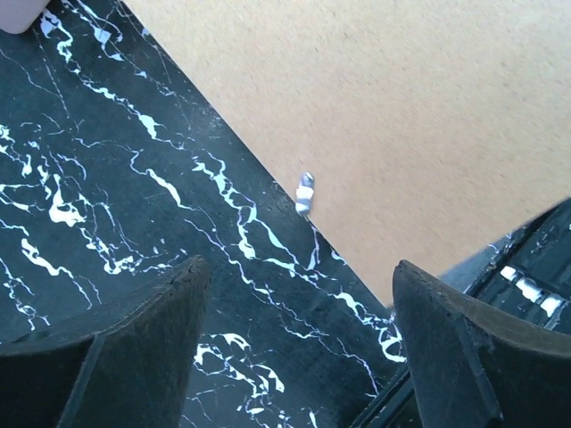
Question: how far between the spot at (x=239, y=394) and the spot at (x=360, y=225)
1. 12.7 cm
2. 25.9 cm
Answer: 2. 25.9 cm

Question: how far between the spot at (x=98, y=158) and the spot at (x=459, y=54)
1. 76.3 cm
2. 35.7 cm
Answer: 2. 35.7 cm

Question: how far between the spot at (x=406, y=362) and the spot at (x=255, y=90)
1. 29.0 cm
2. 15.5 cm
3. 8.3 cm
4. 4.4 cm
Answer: 1. 29.0 cm

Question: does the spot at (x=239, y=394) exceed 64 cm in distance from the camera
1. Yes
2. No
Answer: 2. No

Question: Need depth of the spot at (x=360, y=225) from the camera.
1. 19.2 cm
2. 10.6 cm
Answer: 1. 19.2 cm

